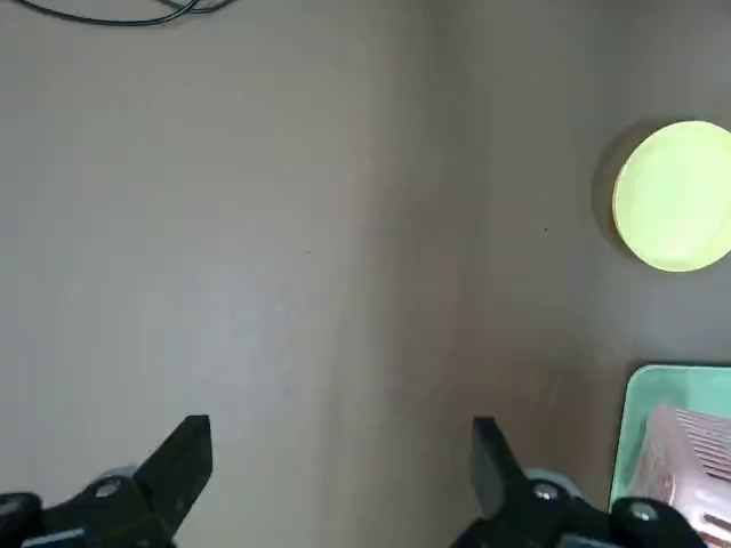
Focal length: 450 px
Query: pointing at the pink basket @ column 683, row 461: required horizontal and vertical move
Use centimeters. Tell me briefly.
Result: Jog 31.0 cm to the right and 15.8 cm down.
Query: Report the depth value at the pink basket. Use centimeters. Tell me briefly.
Result: Around 42.5 cm.
